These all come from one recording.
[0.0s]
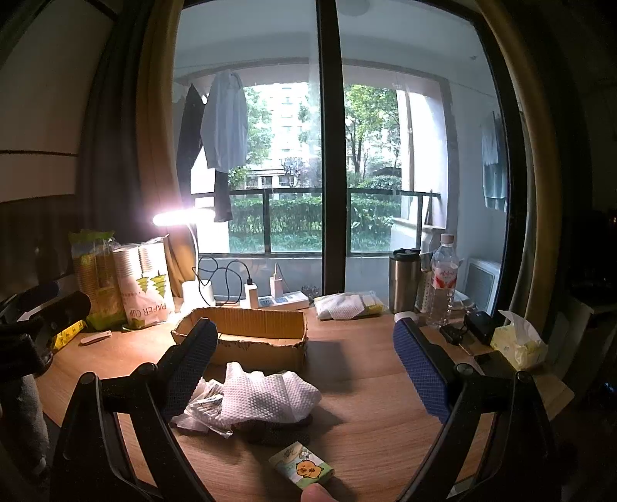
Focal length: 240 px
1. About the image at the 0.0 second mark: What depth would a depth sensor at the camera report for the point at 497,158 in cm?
117.6 cm
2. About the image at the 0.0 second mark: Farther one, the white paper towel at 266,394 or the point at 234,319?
the point at 234,319
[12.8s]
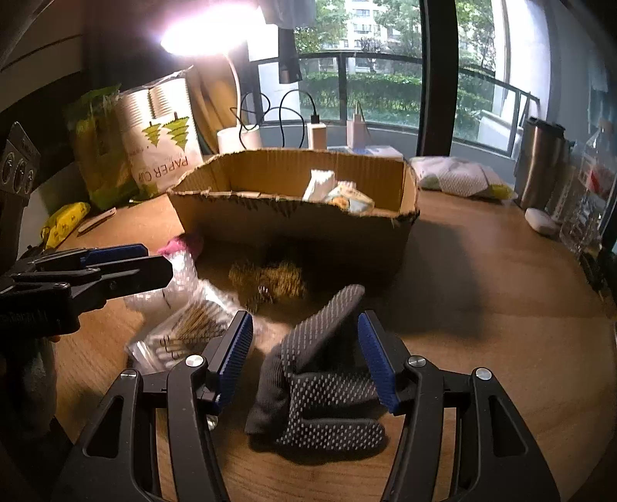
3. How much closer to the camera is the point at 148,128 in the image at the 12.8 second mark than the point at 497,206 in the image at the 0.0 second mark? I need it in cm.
106.0 cm
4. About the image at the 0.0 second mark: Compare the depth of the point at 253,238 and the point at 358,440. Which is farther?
the point at 253,238
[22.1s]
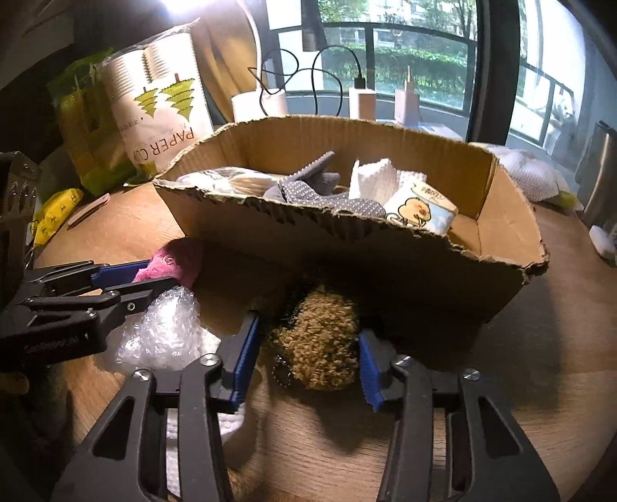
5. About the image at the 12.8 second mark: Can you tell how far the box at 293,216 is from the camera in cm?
19.2 cm
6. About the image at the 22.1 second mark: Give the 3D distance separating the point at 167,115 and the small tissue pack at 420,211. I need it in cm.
33.0 cm
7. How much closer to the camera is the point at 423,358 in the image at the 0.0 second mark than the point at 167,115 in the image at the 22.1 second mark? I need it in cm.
16.7 cm
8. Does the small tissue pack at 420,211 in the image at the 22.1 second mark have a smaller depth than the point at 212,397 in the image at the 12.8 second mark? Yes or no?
no
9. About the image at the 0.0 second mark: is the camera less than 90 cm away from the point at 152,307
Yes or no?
yes
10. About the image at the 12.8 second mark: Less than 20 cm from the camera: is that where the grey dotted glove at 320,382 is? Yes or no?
yes
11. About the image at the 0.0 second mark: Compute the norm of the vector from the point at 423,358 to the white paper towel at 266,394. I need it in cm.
25.4 cm
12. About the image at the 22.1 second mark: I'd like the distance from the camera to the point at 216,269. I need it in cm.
17.3 cm
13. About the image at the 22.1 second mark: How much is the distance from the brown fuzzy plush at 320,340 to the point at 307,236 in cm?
5.1 cm
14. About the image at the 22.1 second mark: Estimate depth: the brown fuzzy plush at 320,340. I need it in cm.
9.4 cm
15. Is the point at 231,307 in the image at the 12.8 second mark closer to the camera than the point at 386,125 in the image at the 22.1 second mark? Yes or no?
yes
